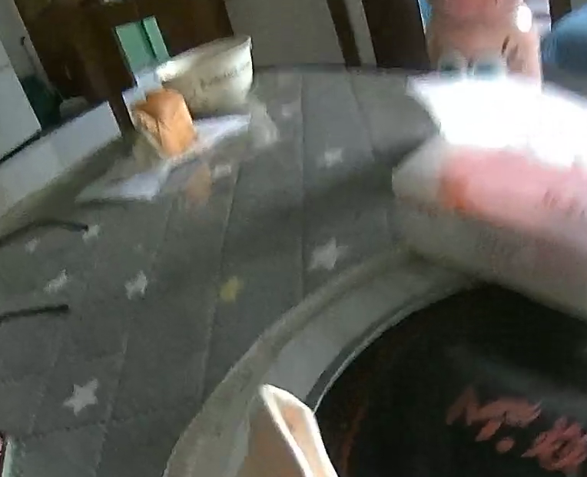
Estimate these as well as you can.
### Which sits further from the lens, point (355, 213) or point (515, 410)?
point (355, 213)

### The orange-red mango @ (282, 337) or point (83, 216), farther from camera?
can't see any orange-red mango

